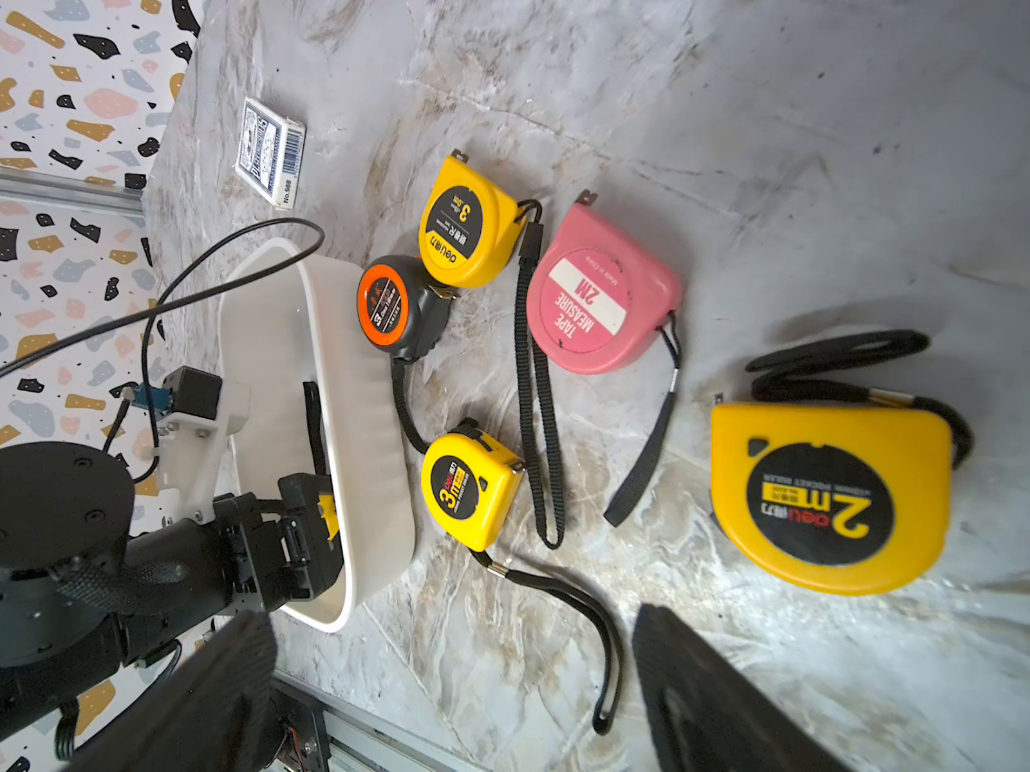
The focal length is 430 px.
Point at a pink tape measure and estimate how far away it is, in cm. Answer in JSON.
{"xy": [604, 291], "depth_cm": 17.9}
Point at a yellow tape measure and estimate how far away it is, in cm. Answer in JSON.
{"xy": [471, 229], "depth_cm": 21.8}
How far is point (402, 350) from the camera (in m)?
0.257
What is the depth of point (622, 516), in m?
0.199
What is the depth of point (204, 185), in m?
0.539
